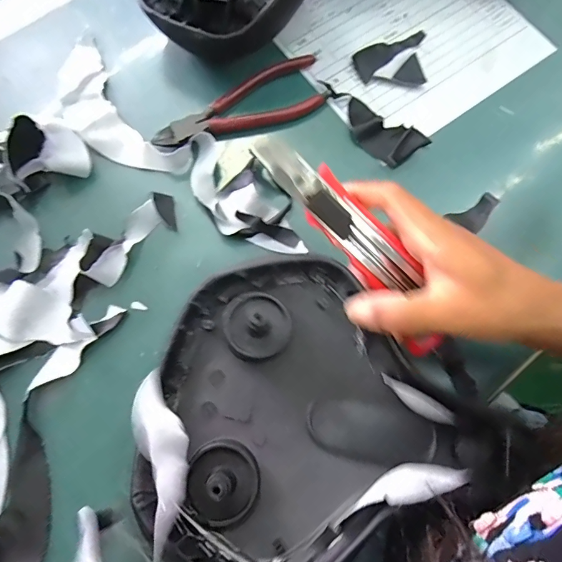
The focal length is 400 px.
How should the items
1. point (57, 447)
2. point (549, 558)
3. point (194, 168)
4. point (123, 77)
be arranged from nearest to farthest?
point (549, 558) < point (57, 447) < point (194, 168) < point (123, 77)

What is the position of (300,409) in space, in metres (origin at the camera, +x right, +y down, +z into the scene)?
(0.012, 0.076, 0.237)

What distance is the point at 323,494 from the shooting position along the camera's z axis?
21.9 centimetres

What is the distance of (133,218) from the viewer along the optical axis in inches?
12.00

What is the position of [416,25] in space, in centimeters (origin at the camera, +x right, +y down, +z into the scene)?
(12.7, -23.8, 37.5)

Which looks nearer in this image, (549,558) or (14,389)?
(549,558)

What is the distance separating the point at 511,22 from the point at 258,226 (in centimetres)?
31.7

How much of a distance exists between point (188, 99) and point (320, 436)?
1.000 ft

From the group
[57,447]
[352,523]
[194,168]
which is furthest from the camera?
[194,168]

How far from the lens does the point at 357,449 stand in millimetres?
230

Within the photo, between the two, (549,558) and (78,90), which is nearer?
(549,558)

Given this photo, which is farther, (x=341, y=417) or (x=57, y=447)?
(x=57, y=447)

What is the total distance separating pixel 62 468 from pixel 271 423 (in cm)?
15.1

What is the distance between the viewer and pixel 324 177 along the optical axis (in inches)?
9.26

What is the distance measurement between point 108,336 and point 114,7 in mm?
305

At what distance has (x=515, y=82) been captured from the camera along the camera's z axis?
351mm

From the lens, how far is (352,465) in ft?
0.743

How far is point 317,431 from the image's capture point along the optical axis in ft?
0.765

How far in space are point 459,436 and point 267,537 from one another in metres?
0.126

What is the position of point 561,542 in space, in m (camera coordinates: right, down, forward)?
(0.108, 0.101, 0.154)

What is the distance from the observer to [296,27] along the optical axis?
14.49 inches

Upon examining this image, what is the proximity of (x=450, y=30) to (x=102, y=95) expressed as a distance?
1.056 ft

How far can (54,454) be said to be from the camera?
0.272m
